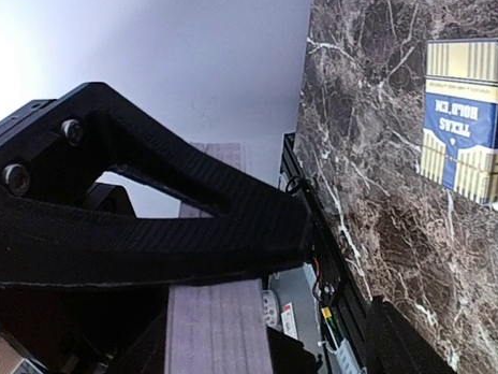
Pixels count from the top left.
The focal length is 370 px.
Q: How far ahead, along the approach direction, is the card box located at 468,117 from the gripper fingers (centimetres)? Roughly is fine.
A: 11 cm
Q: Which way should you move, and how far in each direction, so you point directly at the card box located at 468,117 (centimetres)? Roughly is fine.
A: 11 cm to the right, 1 cm up
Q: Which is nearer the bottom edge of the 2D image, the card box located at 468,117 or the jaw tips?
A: the jaw tips
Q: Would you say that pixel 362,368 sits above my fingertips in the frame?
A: no
